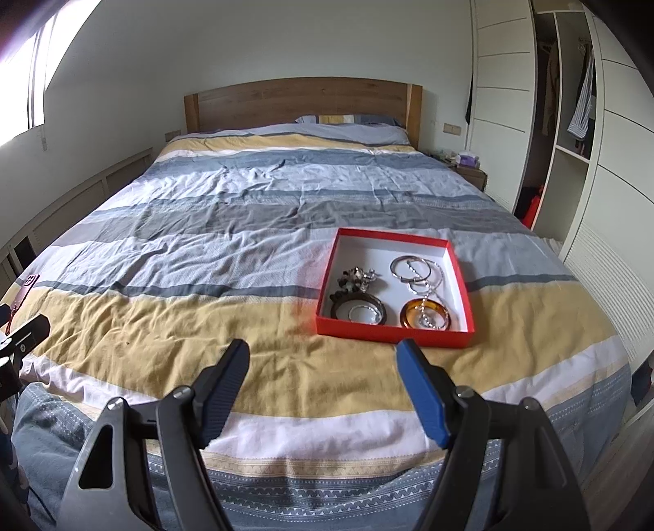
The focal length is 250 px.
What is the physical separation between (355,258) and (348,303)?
10.4 cm

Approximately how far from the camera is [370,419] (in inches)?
8.53

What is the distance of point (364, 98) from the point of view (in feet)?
4.96

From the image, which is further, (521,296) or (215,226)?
(215,226)

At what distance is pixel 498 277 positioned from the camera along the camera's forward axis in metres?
0.38

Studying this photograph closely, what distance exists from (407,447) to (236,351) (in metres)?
0.20

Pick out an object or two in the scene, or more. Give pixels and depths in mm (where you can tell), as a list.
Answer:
- jewelry box [392,333]: 289 mm
- dark brown bangle [377,306]
- amber bangle [408,316]

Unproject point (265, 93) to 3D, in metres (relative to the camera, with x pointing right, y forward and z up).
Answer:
(-0.436, 1.476, 1.357)

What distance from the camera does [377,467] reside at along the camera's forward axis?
0.584ft

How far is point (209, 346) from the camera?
0.28m

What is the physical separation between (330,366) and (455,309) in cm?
20.7

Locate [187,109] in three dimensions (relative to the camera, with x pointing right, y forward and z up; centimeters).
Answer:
(-109.3, 147.4, 133.4)

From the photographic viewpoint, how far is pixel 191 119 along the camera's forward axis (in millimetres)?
1535

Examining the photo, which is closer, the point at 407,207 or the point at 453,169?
the point at 407,207

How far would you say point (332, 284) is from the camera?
0.38 m

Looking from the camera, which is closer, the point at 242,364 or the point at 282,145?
the point at 242,364

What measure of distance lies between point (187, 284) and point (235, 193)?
431mm

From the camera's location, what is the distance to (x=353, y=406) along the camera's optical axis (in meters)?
0.23
